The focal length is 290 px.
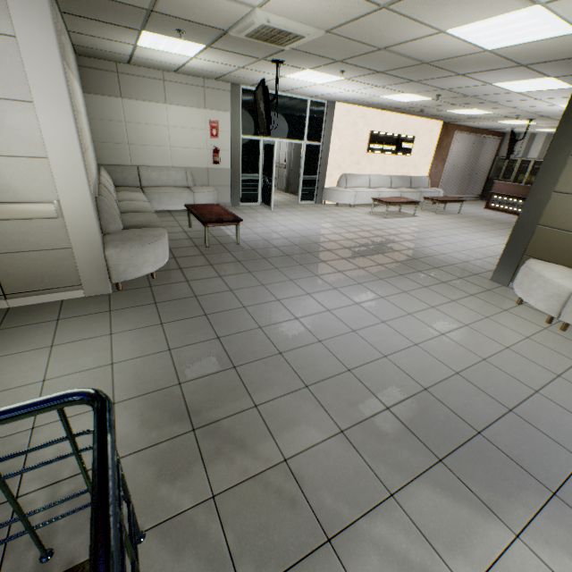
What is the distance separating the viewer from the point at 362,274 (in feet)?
16.4

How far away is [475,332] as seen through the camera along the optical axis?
11.8 ft

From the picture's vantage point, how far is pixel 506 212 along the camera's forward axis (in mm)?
12172

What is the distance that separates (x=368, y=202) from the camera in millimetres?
10844

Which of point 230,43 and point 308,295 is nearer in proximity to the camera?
point 308,295

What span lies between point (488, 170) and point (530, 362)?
1586cm

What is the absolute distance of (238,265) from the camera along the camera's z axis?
4926mm

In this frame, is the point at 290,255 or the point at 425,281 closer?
the point at 425,281

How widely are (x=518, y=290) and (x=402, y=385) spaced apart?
307cm

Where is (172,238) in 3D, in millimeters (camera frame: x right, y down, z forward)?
(-2356, -997, 5961)

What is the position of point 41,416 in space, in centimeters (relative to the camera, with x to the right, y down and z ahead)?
(-181, 96, 212)

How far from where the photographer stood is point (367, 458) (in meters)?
2.02

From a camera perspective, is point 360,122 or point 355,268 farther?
point 360,122

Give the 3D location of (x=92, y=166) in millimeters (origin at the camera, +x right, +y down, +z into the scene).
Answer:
(-3362, -2073, 4969)

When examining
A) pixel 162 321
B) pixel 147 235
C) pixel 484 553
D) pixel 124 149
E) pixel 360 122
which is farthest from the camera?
pixel 360 122

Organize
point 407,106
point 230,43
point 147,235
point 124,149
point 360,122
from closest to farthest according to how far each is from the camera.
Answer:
point 147,235 < point 230,43 < point 124,149 < point 407,106 < point 360,122

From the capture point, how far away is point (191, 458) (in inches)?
76.1

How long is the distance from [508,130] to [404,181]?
590 centimetres

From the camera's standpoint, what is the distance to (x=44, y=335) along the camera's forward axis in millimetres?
2924

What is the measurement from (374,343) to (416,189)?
1107 centimetres

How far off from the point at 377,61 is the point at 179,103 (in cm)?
517

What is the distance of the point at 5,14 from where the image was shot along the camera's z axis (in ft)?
8.01

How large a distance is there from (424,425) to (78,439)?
2586 mm
